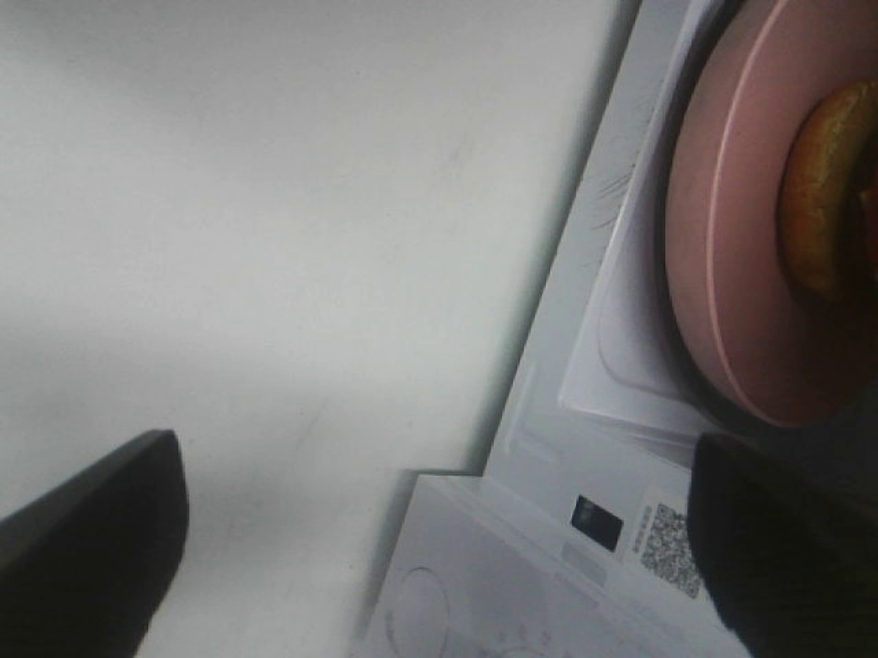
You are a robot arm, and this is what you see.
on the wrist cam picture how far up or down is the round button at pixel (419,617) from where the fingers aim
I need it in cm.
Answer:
You need 14.0 centimetres down.
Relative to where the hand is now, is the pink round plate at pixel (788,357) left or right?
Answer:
The pink round plate? right.
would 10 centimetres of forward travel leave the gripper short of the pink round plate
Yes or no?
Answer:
Yes.
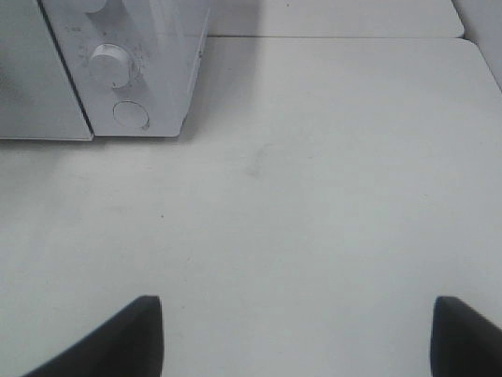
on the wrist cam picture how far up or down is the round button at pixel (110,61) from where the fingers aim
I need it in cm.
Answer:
You need 4.3 centimetres up.
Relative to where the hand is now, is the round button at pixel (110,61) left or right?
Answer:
The round button at pixel (110,61)? left.
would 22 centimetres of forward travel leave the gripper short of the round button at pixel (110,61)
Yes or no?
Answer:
Yes.
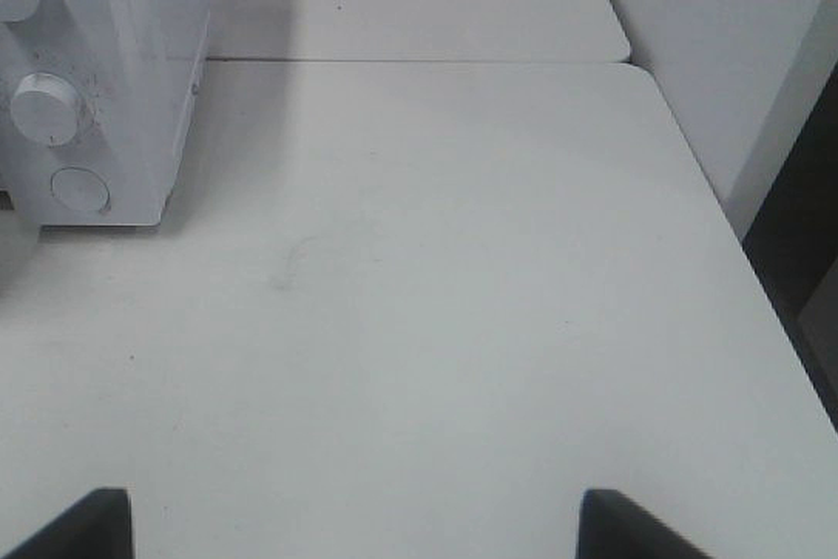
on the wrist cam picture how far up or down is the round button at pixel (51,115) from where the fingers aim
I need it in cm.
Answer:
You need 3.5 centimetres up.
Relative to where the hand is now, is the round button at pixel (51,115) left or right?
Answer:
The round button at pixel (51,115)? left.
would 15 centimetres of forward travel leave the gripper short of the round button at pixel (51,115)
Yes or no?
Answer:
Yes.
